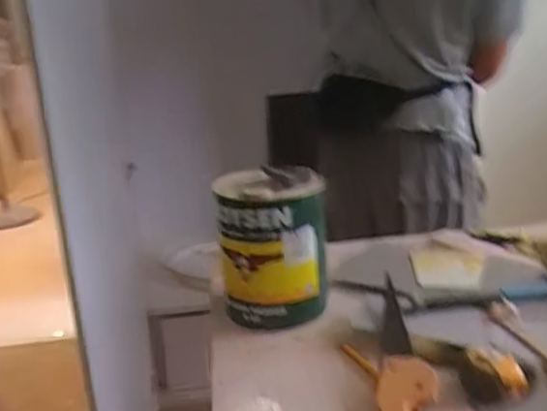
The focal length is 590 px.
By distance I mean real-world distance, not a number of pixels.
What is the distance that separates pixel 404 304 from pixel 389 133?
62.8 centimetres

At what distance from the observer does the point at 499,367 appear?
0.668 meters

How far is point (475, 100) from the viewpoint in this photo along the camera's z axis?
1.346 m

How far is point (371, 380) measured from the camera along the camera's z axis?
728 mm

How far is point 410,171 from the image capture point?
4.658ft

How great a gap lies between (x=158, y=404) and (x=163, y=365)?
16.8cm

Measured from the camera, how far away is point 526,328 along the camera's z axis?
792 millimetres

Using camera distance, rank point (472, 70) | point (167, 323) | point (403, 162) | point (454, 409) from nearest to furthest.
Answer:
point (454, 409) < point (472, 70) < point (403, 162) < point (167, 323)

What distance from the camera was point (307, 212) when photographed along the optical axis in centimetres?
88.4

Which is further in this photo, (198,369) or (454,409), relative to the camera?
(198,369)

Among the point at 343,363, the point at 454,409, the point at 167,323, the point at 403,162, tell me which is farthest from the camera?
the point at 167,323

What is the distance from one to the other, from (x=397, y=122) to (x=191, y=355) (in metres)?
0.976

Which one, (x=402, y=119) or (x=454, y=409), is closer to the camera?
(x=454, y=409)

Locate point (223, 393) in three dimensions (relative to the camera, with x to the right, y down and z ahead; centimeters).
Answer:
(-6.0, 22.2, 69.7)

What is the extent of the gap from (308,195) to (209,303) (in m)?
1.010

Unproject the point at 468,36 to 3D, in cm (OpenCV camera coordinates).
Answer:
(39.4, -34.2, 119.2)

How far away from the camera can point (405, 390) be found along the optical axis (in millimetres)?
657

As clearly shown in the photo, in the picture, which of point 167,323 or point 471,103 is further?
point 167,323

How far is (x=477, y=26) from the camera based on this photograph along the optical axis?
3.917ft

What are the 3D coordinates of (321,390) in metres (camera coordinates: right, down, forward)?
(0.059, 0.226, 0.720)

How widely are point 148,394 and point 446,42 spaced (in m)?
1.413

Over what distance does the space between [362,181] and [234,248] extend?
0.740 m

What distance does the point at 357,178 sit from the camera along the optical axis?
4.924 feet
